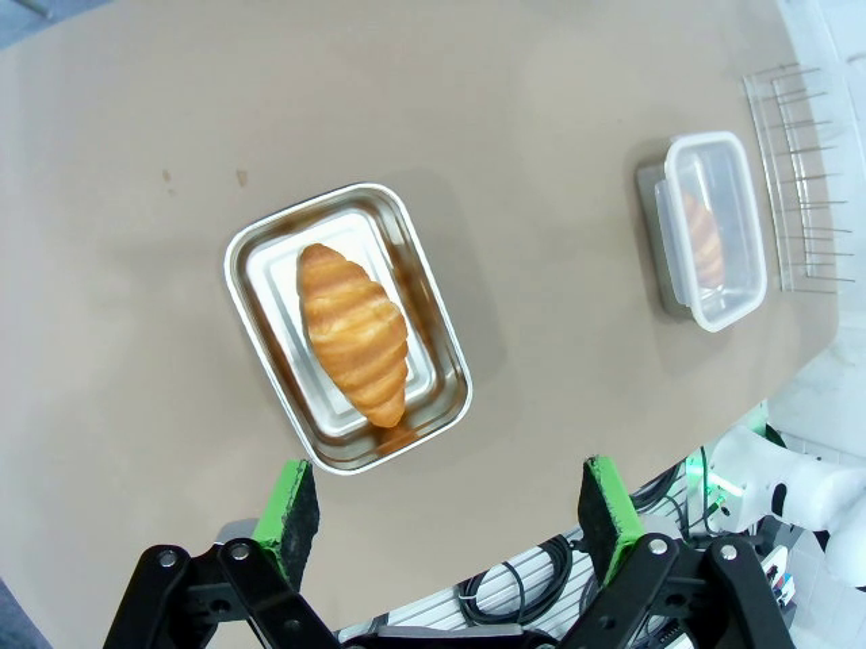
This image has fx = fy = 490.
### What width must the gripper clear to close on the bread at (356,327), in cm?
Around 6.5 centimetres across.

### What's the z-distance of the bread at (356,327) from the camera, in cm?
Approximately 32.8 centimetres.

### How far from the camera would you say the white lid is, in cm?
It's 47.5 centimetres away.

